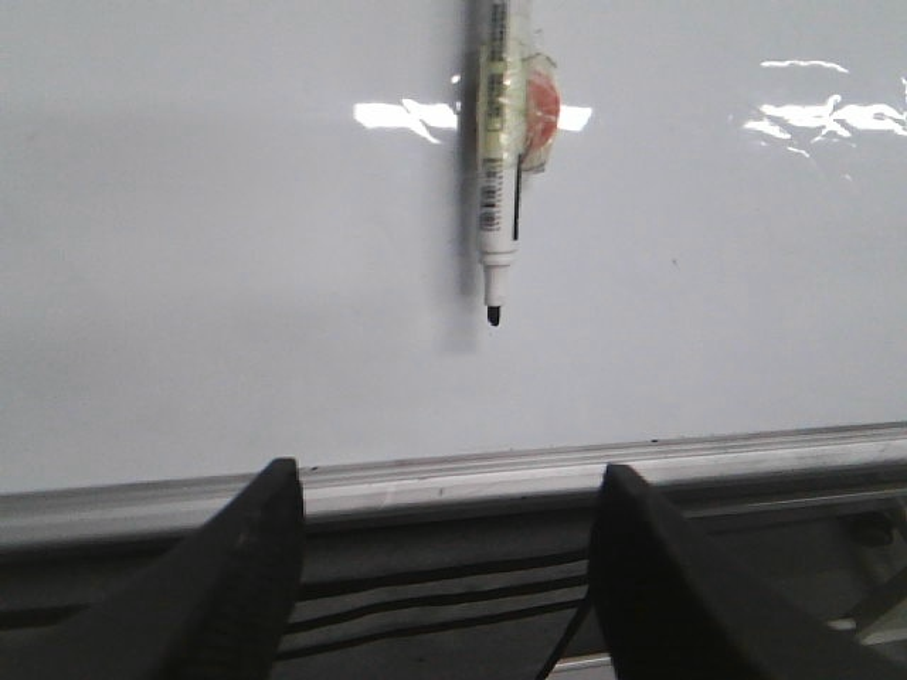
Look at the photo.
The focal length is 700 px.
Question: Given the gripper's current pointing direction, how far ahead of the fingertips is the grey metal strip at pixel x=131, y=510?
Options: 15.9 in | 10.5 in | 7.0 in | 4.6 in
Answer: 4.6 in

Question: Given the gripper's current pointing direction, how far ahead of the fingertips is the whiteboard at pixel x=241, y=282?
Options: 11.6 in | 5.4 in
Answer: 5.4 in

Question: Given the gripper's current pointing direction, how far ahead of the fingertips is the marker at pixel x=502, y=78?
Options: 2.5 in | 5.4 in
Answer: 5.4 in

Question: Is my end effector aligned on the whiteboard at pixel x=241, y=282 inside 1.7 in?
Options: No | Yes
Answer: No

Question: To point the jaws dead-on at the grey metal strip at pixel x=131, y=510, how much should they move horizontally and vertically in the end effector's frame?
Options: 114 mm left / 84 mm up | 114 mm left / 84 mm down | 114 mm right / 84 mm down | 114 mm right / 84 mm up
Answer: 114 mm left / 84 mm down

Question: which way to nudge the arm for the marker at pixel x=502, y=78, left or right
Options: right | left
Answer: right

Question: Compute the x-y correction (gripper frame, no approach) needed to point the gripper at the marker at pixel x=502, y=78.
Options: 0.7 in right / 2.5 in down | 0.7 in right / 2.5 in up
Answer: 0.7 in right / 2.5 in up

